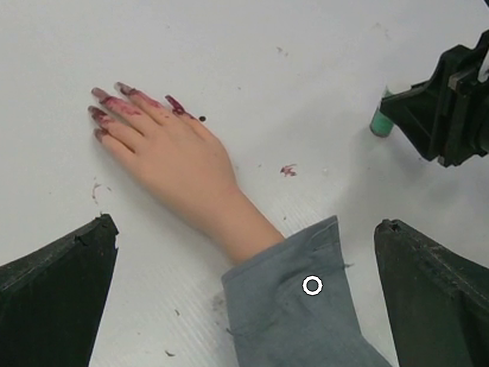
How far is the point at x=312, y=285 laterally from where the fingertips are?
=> 41 millimetres right
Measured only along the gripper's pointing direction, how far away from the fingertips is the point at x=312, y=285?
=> 80 millimetres
